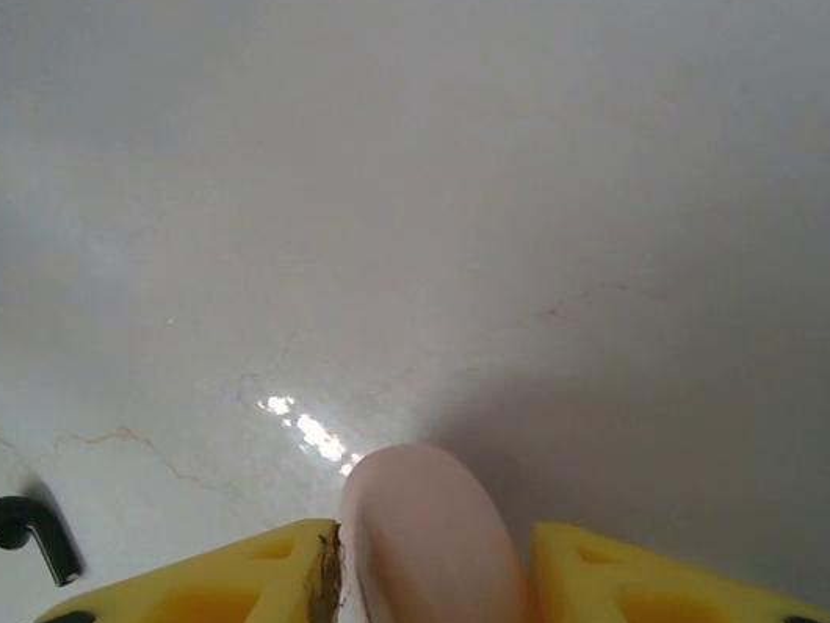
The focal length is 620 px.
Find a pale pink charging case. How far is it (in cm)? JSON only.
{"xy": [436, 587], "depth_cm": 8.5}
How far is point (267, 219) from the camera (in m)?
0.135
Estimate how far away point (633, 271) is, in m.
0.103
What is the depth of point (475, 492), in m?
0.094
